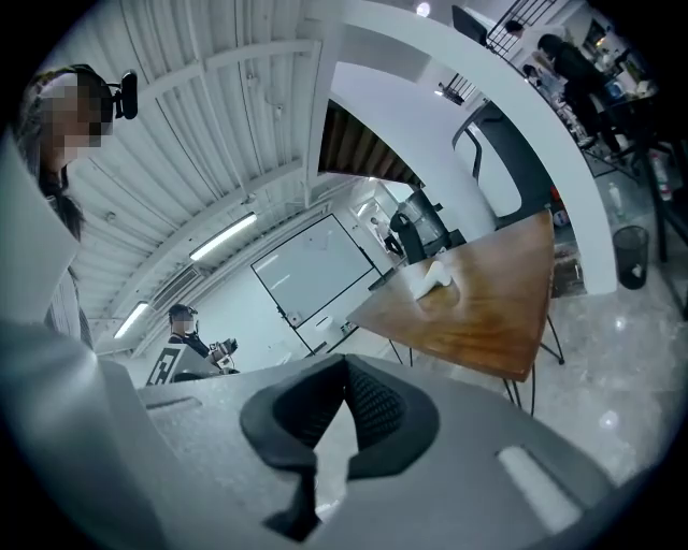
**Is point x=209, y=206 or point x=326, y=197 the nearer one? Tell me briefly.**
Going with point x=209, y=206.

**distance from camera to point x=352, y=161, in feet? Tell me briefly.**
About 8.6 feet.

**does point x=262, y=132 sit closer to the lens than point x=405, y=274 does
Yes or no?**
No

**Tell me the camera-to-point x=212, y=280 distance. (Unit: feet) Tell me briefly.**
It's 8.9 feet away.

